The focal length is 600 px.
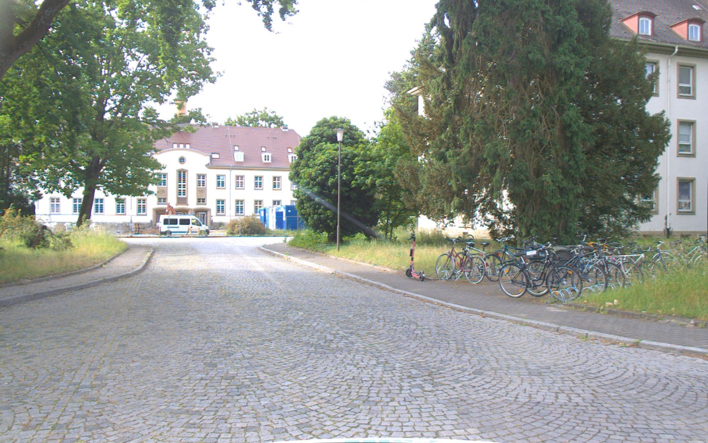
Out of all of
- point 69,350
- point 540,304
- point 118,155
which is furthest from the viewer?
point 118,155

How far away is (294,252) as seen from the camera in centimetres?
3024

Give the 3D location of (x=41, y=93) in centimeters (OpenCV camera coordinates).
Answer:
(-1089, -406, 2039)

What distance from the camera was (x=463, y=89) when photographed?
22.1 m

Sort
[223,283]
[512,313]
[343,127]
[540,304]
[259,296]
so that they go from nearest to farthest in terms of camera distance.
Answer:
[512,313] < [540,304] < [259,296] < [223,283] < [343,127]

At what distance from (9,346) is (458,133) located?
19943 mm

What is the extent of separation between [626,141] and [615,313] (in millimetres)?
14927

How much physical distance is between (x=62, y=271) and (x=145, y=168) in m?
23.1

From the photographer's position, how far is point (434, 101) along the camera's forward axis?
934 inches

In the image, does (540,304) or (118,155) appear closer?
(540,304)

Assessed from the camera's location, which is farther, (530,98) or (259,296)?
(530,98)

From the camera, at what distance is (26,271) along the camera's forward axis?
15.5m

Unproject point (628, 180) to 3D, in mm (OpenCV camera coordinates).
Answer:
(11515, -1520, 25557)

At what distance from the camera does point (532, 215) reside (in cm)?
2055

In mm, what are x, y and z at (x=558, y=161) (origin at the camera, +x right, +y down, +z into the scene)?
(7158, -1938, 21424)

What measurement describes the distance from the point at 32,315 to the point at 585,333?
9205mm

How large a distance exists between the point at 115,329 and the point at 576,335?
6734mm

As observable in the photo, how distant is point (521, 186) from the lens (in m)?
20.5

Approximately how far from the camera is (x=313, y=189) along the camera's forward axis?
29.9m

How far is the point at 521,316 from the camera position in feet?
33.3

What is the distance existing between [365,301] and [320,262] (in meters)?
11.0

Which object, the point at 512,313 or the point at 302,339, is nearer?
the point at 302,339

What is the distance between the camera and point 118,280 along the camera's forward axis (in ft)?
55.6
